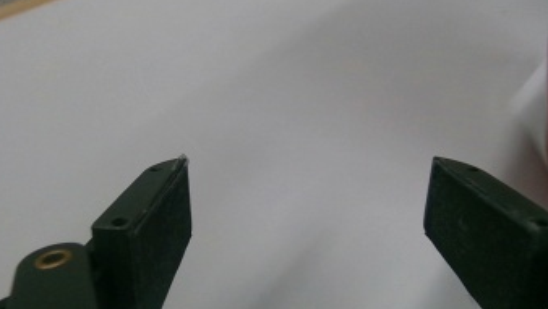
Q1. Work out how far the spot at column 433, row 86 is from the camera's viewpoint. Answer in m. Digits only.
A1. 0.241

Q2. Is the spot at column 328, row 141 more than 0.43 meters from where the picture was taken?
A2. no

Q3. Compare the spot at column 42, row 240 with the spot at column 125, row 162: which one is closer to the camera?
A3. spot at column 42, row 240

Q4. Is the spot at column 289, row 88 or the spot at column 281, row 279 the nearer one?
A4. spot at column 281, row 279

Q5. What is the distance between the spot at column 281, row 279 and the spot at column 433, row 86, measured point to point (m)? Digits only.
A5. 0.169

Q6. What's the camera depth reading for the spot at column 263, row 29 (m)? Digits only.
A6. 0.300

